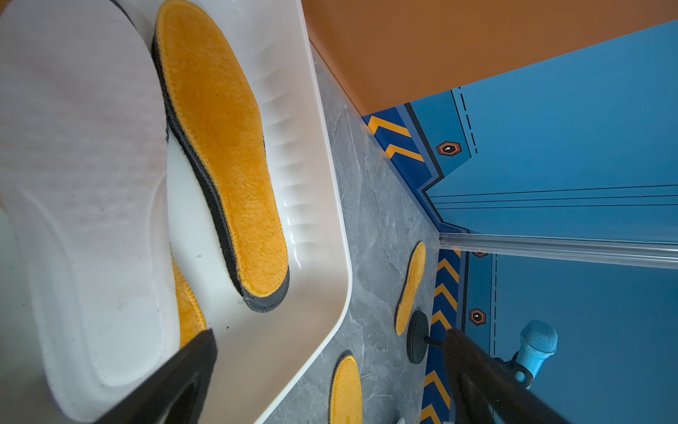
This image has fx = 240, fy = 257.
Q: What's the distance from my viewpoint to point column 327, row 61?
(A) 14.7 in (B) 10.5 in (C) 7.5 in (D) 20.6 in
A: A
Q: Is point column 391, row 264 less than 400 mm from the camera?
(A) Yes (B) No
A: B
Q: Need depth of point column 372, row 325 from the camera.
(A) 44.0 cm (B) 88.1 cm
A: A
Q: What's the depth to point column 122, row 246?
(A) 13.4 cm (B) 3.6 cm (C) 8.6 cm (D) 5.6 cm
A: A
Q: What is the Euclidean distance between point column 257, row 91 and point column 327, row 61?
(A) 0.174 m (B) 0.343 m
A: A
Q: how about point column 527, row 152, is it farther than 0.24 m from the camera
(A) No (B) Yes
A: B
